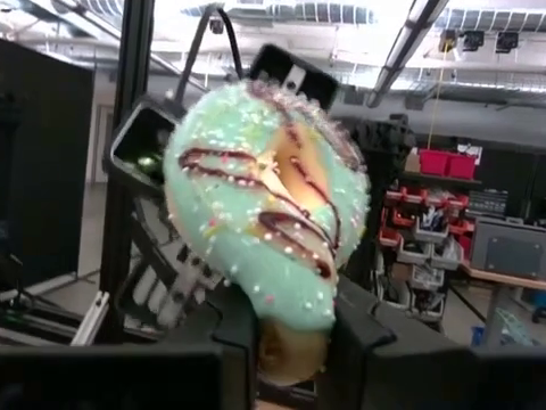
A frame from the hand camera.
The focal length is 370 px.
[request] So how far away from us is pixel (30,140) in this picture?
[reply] Roughly 2.45 m
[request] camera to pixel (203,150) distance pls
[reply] Roughly 0.09 m
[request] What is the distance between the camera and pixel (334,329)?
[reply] Roughly 0.07 m
